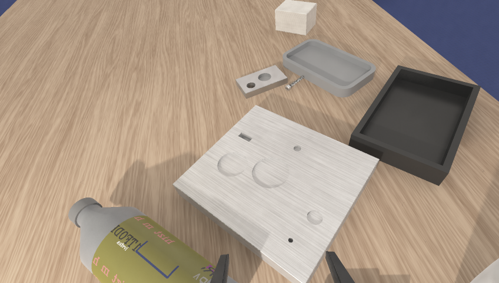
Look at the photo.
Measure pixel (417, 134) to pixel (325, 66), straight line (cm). roughly 18.8cm
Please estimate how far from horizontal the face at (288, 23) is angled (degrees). roughly 90°
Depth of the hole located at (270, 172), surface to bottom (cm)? roughly 0.3cm
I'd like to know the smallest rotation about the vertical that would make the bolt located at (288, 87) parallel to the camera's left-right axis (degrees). roughly 42°
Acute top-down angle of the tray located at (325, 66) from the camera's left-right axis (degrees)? roughly 52°
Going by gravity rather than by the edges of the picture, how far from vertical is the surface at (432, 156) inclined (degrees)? roughly 90°
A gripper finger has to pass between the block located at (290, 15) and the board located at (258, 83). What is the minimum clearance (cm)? roughly 12.7cm
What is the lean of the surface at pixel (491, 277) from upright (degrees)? roughly 3°
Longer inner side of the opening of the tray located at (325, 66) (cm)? roughly 13.3cm
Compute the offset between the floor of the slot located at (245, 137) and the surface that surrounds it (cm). roughly 0.8cm
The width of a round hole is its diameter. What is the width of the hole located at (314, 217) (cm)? roughly 1.6cm
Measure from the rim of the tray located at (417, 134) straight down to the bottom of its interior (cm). roughly 1.8cm
